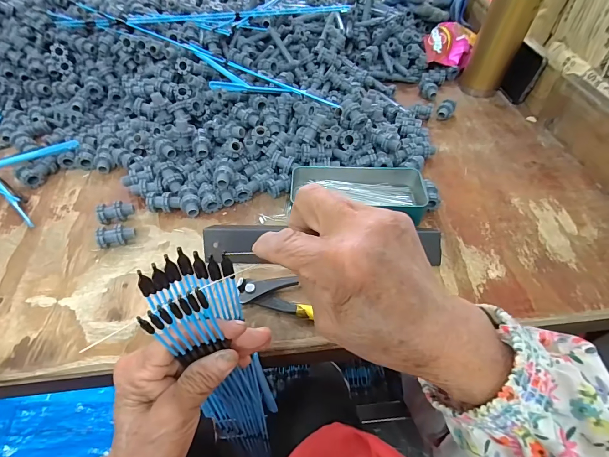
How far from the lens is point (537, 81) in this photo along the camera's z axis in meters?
0.525

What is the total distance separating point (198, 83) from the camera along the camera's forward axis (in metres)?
0.494

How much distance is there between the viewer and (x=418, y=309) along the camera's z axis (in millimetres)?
161

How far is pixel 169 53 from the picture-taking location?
0.497 m

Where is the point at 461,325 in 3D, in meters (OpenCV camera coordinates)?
(0.082, 0.051, 0.174)

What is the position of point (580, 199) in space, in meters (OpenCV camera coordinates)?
(0.348, -0.037, 0.421)

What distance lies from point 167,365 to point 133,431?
0.040 m

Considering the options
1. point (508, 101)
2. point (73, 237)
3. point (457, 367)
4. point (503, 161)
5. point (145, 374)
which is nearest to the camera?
point (457, 367)

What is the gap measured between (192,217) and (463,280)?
31.4 centimetres

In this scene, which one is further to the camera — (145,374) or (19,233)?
(19,233)

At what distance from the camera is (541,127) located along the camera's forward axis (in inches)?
20.32

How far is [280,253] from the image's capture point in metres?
0.175

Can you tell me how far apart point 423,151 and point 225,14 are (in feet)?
1.270

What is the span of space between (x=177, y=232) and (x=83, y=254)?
0.329 ft

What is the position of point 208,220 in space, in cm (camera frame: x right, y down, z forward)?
(-11.4, -0.9, 39.9)

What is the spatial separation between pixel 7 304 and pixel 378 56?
2.058ft

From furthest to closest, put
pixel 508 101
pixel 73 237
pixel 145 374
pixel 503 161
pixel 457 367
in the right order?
1. pixel 508 101
2. pixel 503 161
3. pixel 73 237
4. pixel 145 374
5. pixel 457 367

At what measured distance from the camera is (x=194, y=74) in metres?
0.499

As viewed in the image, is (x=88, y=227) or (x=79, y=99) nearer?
(x=88, y=227)

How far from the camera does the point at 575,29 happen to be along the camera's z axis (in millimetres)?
1532

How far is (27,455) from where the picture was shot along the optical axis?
58.1cm

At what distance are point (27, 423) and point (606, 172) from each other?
0.982 metres
